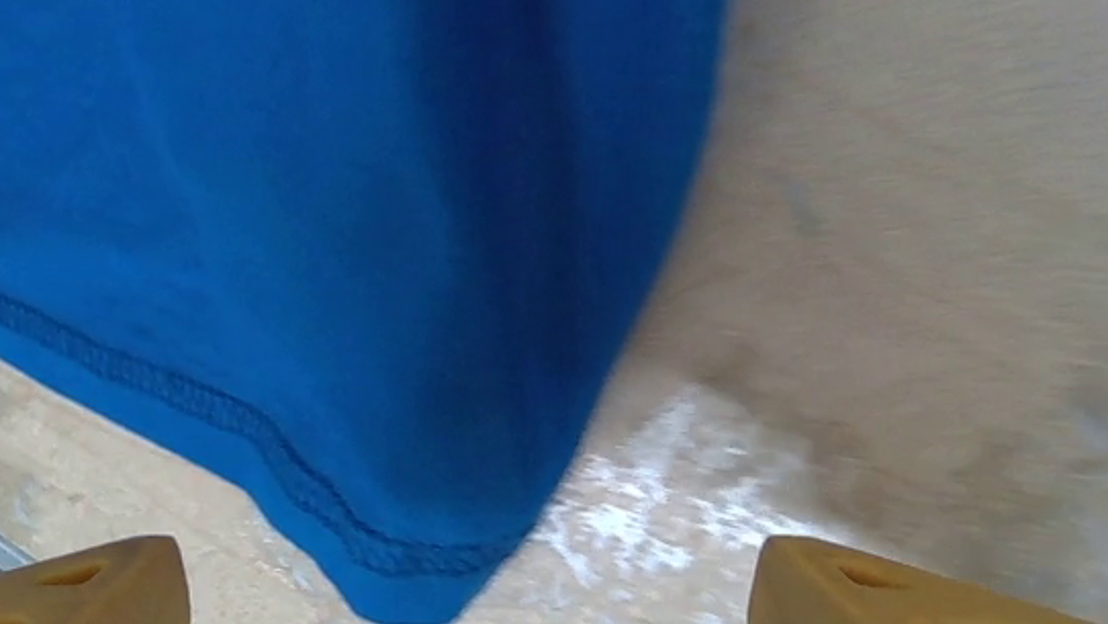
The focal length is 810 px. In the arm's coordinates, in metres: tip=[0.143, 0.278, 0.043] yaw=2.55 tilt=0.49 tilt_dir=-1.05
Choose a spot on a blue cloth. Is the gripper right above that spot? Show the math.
Blue cloth: at (274, 119)
Going straight down, the gripper lands at: (551, 474)
Gap right in the image ≈ -0.036 m
Gap up in the image ≈ 0.050 m
Image right, in the arm's axes = (cos(yaw), sin(yaw)) = (cos(2.55), sin(2.55)) = (-0.830, 0.558)
Image up, in the arm's axes = (-sin(yaw), cos(yaw)) = (-0.558, -0.830)
Move = gap right · image right + gap up · image up = -0.036 · (-0.830, 0.558) + 0.050 · (-0.558, -0.830) = (0.002, -0.062) m
Target = tip + move = (0.143, 0.278) + (0.002, -0.062) = (0.145, 0.216) m
Distance to move = √(0.002² + (-0.062)²) = 0.062 m
Lined up (within 0.02 m)? 0.062 ≥ 0.02, so no
